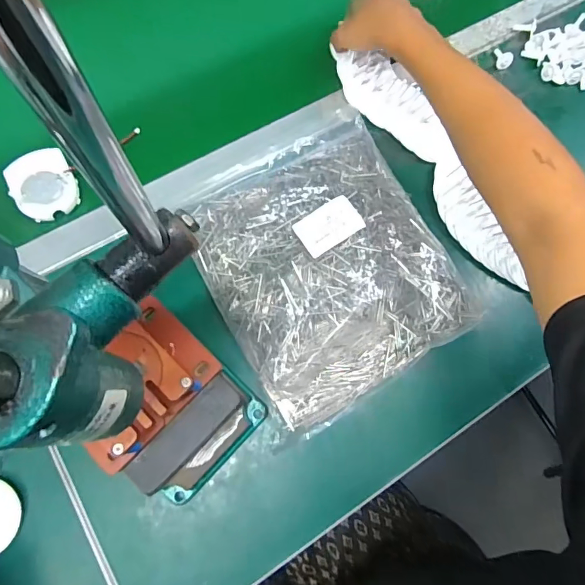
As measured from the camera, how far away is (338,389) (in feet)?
1.354

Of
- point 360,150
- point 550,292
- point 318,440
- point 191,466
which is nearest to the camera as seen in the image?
point 550,292

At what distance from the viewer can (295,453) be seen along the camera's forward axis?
1.323ft

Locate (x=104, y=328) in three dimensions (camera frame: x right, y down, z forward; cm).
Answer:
(-8.5, 1.6, 20.8)

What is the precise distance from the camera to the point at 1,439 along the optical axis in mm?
158

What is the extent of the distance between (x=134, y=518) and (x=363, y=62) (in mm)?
514

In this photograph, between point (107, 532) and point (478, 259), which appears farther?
point (478, 259)

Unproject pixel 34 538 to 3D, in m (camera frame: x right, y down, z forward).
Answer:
(-0.211, 0.203, 0.387)

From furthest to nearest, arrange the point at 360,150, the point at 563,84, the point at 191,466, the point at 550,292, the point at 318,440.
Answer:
the point at 563,84
the point at 360,150
the point at 318,440
the point at 191,466
the point at 550,292

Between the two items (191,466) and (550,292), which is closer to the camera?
(550,292)

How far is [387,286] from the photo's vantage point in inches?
16.33

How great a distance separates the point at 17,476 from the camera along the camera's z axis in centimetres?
39.7

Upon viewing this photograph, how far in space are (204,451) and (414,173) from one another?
1.144ft

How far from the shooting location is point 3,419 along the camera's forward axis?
15.9 cm

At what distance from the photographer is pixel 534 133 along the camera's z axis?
0.308 m

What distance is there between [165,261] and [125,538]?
0.291 meters

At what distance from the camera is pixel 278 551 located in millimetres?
393

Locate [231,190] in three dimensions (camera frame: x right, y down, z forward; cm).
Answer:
(-6.1, -10.5, 45.1)

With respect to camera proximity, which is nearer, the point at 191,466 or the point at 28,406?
the point at 28,406

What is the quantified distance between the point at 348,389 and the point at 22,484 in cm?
29.0

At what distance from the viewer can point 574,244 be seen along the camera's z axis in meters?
0.276

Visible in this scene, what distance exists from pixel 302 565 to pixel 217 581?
17.9cm

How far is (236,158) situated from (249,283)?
0.509ft
